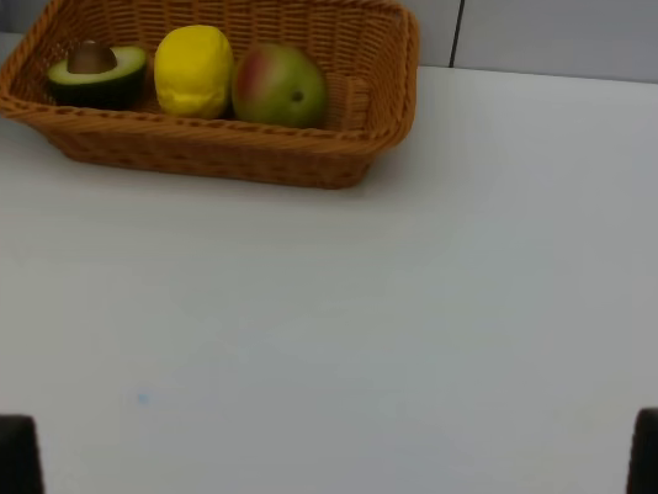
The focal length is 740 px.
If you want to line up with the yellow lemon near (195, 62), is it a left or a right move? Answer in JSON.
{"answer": "left"}
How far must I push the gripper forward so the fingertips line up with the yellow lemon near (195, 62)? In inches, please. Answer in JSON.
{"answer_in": 16.9}
